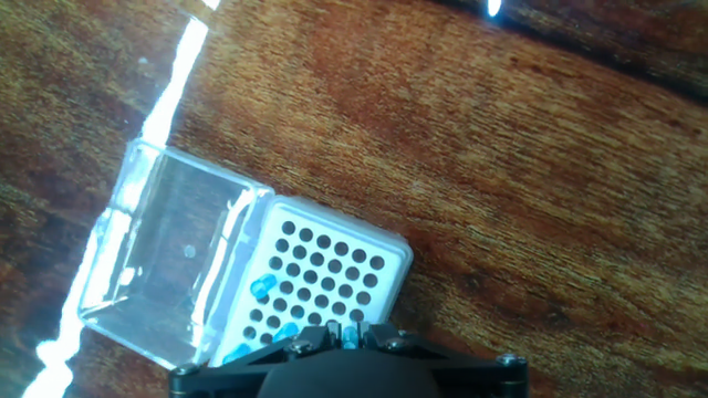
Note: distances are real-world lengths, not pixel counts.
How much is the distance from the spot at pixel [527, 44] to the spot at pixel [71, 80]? 0.352 m
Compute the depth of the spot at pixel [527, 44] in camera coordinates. 0.366 m
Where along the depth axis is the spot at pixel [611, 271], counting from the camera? 0.371 m
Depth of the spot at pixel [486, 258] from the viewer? 0.379 m
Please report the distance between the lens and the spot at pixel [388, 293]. 0.329 m
